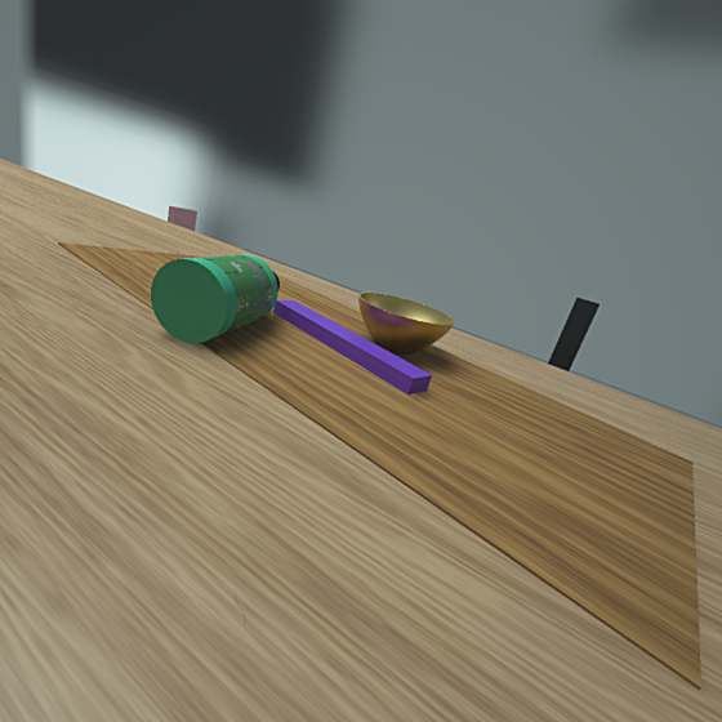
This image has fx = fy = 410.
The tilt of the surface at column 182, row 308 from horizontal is 90°.
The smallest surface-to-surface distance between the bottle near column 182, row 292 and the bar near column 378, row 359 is 1 centimetre.
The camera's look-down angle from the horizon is 19°.
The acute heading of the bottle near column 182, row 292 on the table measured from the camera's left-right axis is 78°.
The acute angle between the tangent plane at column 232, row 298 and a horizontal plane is 71°.
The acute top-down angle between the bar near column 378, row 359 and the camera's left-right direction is 45°.
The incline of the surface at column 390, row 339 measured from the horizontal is 49°.
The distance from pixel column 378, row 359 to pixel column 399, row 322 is 5 centimetres.
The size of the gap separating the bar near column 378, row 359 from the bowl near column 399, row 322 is 2 centimetres.
